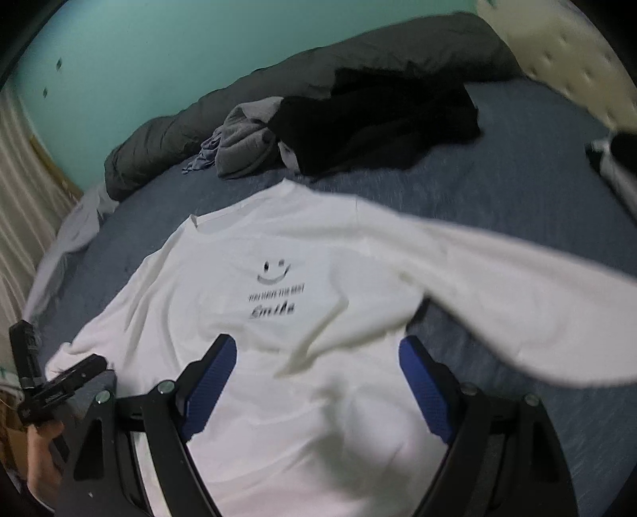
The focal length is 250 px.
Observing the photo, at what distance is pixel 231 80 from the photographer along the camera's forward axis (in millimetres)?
778

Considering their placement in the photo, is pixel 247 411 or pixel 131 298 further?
pixel 131 298

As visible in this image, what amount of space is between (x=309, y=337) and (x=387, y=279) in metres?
0.085

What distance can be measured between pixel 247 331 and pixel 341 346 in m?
0.092

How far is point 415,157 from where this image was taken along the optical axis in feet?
1.101

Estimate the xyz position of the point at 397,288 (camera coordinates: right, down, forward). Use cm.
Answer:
(6.7, 1.3, 20.3)

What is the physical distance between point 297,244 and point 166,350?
0.220 meters

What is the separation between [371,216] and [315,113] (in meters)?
0.203

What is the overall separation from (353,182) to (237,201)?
8.64 inches

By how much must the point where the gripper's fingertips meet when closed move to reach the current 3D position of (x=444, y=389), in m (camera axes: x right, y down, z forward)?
(0.042, 0.003, -0.060)

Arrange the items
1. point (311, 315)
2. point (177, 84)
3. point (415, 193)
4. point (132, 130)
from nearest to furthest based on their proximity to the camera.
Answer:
point (311, 315)
point (415, 193)
point (177, 84)
point (132, 130)

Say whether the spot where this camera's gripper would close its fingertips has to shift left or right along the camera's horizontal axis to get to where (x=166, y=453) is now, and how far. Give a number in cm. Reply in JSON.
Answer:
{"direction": "left", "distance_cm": 4.0}

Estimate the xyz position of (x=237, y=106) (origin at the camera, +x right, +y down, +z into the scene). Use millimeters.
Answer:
(-164, -339, 394)

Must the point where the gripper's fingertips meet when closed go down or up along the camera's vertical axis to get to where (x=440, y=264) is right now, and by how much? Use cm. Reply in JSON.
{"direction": "up", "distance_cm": 4.4}

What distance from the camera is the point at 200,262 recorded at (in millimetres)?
338

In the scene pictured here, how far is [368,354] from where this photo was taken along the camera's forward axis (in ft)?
0.619

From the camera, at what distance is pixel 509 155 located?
27.3 cm

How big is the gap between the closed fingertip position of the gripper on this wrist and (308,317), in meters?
0.089

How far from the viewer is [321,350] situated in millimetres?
197

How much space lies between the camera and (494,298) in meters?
0.170

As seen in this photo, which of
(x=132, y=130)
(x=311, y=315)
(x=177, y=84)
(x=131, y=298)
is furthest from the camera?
(x=132, y=130)

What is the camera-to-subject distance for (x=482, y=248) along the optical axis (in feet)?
0.652

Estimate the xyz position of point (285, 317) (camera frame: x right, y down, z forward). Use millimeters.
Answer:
(-31, 41, 225)

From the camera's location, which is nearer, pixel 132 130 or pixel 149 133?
pixel 149 133

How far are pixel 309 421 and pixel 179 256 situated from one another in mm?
339

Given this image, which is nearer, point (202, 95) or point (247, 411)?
point (247, 411)

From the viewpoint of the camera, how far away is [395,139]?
1.069 ft
